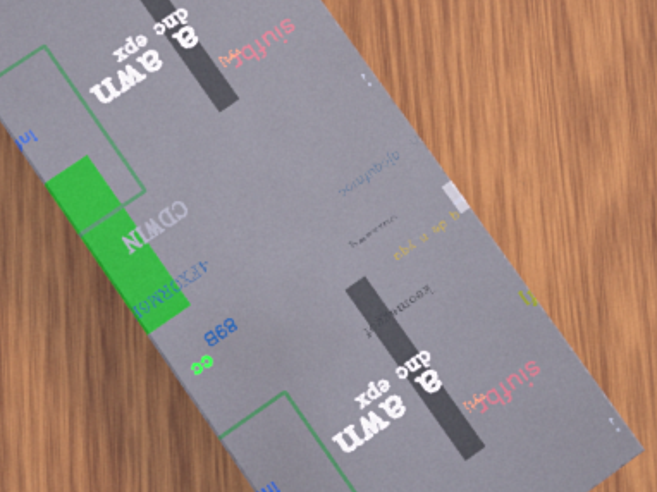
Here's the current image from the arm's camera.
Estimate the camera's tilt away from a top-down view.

about 11 degrees

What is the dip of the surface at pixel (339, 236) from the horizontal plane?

about 0 degrees

